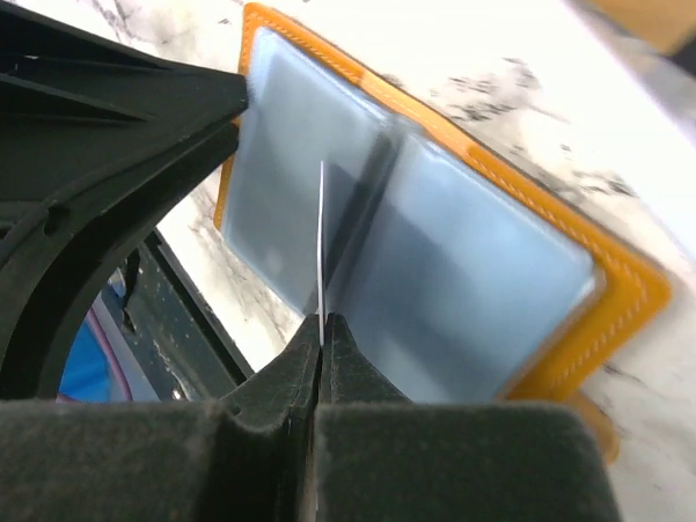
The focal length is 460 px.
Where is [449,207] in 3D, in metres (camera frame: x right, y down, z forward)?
(0.029, -0.015, 0.128)

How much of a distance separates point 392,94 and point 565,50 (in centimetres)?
7.3

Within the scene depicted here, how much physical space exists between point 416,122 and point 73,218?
98 mm

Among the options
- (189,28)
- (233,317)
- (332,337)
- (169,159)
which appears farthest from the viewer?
(233,317)

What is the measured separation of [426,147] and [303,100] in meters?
0.048

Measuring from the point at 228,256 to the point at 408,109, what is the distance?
0.135m

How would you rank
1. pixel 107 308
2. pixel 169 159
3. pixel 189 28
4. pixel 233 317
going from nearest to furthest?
pixel 169 159
pixel 189 28
pixel 233 317
pixel 107 308

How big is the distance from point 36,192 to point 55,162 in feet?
0.036

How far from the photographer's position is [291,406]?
0.246 feet

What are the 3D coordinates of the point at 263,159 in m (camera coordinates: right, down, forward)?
(-0.032, -0.039, 0.173)

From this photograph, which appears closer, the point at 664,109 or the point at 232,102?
the point at 664,109

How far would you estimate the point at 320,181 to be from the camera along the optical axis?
0.507 feet

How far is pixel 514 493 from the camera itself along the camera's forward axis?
0.097 feet

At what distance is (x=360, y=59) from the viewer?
0.142 m

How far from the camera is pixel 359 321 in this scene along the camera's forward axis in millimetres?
163

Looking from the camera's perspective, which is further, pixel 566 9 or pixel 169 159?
pixel 169 159

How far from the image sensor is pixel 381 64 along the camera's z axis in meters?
0.138

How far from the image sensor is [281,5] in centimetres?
15.9

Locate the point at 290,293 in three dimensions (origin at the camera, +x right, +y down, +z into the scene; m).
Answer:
(-0.024, 0.013, 0.185)

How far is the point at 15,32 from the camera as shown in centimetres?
12.9

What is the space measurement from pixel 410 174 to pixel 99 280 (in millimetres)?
110

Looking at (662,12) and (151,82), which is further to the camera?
(151,82)

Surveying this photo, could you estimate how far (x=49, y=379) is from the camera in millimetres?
140
